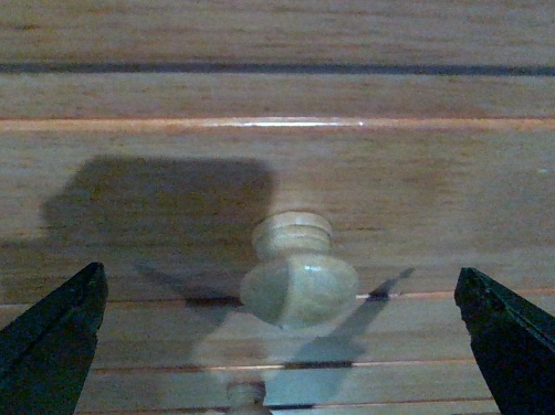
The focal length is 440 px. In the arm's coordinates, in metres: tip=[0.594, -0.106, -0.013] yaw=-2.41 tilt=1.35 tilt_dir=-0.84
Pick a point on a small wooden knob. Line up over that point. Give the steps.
Small wooden knob: pixel (301, 286)
Spot straight below the gripper: (279, 283)
Gap right in the picture: about 0.001 m
Gap up in the picture: about -0.011 m
Picture right, in the arm's axes = (cos(yaw), sin(yaw)) = (cos(-2.41), sin(-2.41)) = (-0.744, -0.668)
Picture up, in the arm's axes = (-sin(yaw), cos(yaw)) = (0.668, -0.744)
Move = gap right * picture right + gap up * picture up = 0.001 * (-0.744, -0.668) + (-0.011) * (0.668, -0.744) = (-0.008, 0.008) m
New position = tip + move = (0.594, -0.106) + (-0.008, 0.008) = (0.586, -0.098) m
Distance to move = sqrt((-0.008)^2 + 0.008^2) = 0.011 m
Lined up before the move (within 0.02 m)? 0.011 < 0.02, so yes
